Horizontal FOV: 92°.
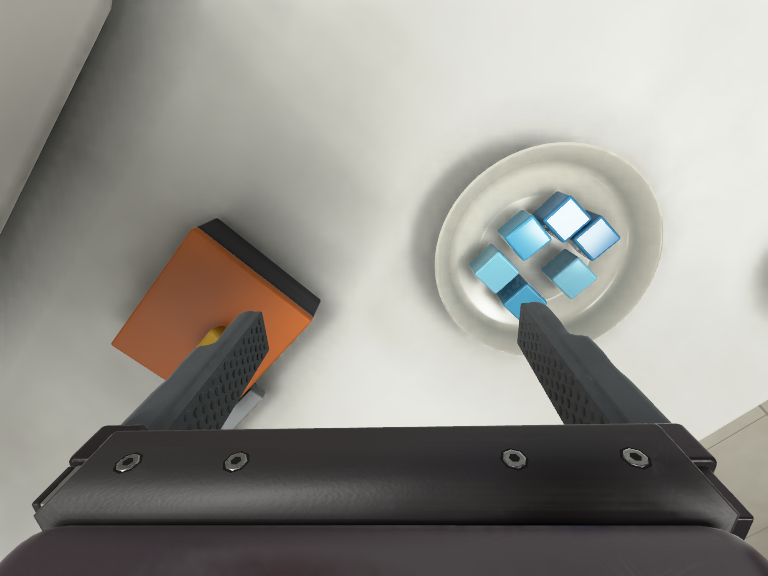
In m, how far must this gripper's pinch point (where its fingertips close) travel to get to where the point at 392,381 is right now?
0.175

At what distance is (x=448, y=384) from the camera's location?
0.325 meters

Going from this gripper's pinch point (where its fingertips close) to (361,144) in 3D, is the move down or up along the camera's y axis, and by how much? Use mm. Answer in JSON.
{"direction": "up", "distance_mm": 115}

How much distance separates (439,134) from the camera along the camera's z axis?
24.9 centimetres

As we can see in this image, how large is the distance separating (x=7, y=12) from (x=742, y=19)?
0.385 metres

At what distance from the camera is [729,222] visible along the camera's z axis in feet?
0.866

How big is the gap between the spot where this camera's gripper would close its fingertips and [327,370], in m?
0.178

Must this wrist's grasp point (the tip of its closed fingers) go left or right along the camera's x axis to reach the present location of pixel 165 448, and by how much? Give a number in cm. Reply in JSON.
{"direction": "left", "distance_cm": 4.5}

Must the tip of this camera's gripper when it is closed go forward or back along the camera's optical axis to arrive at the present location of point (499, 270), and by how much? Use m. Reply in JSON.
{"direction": "forward", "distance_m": 0.089}

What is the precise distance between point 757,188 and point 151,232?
1.432 ft

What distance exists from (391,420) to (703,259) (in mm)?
280

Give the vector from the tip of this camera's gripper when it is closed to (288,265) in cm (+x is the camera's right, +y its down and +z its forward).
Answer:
(-7.7, -3.5, 12.5)

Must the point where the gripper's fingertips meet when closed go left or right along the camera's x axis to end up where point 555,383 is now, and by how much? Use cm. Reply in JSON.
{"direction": "right", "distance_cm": 5.3}

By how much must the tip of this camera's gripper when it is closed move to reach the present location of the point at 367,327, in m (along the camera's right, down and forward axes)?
(-0.016, 0.016, 0.143)

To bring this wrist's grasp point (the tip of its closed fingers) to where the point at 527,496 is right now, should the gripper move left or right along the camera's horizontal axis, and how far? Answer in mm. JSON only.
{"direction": "right", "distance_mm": 20}

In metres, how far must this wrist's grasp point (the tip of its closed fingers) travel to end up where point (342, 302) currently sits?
0.140

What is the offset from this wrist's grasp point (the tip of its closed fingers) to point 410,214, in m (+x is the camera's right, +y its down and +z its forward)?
(0.017, -0.071, 0.107)

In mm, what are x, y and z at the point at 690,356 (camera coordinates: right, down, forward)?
(254, 57, 306)

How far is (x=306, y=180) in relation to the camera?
26.3 centimetres

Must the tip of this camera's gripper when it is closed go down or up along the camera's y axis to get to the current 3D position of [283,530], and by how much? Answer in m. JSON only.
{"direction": "down", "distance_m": 0.019}
